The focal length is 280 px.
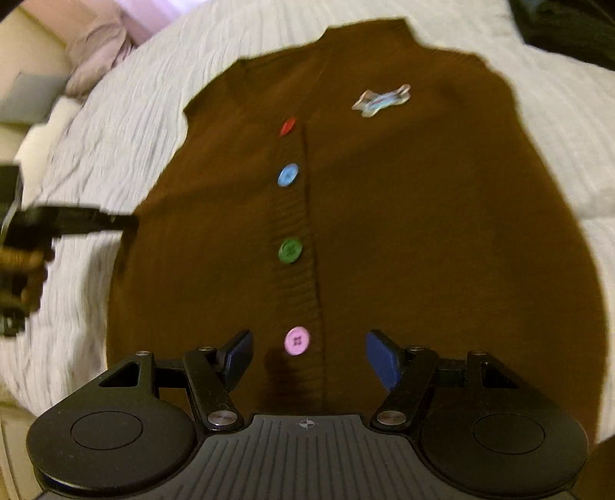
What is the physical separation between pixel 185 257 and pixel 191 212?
0.046 metres

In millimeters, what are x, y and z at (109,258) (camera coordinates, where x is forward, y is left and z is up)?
(311, 260, 3)

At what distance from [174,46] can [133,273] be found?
717 millimetres

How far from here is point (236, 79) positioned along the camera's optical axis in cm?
32.5

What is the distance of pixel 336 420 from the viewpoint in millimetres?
56

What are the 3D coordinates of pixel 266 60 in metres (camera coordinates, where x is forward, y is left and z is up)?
(0.316, 0.053, 0.275)

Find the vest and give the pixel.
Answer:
(404, 231)

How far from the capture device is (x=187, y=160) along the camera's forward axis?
0.294 metres

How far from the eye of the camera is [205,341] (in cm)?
20.2

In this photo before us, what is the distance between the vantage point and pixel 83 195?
44.2 cm

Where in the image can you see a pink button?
(296, 340)

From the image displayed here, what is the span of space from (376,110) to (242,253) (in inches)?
6.44

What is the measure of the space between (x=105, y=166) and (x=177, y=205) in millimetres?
355

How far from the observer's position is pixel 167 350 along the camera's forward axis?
0.680ft

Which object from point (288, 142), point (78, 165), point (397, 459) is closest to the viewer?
point (397, 459)

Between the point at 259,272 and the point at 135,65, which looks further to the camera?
the point at 135,65

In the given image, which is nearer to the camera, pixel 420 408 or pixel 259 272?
pixel 420 408

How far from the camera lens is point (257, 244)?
20.8cm

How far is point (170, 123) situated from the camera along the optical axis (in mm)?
378
